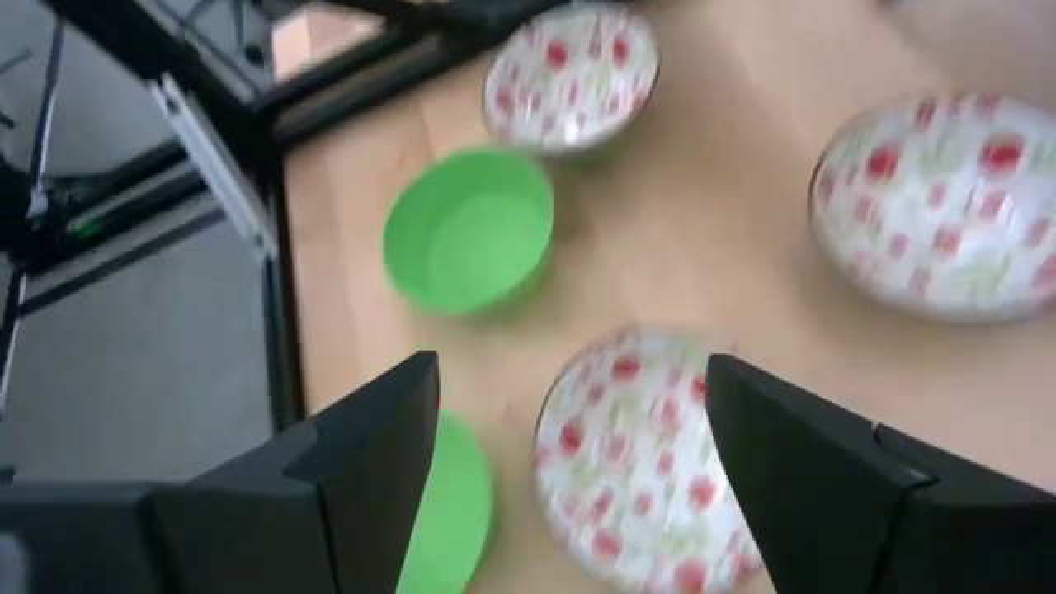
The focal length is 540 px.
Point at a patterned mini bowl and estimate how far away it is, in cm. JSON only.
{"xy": [570, 83], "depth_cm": 39.8}
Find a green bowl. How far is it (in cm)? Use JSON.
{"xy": [471, 216], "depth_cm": 39.2}
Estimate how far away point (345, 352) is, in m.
0.386
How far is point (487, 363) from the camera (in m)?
0.348
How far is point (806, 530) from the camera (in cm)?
7.8
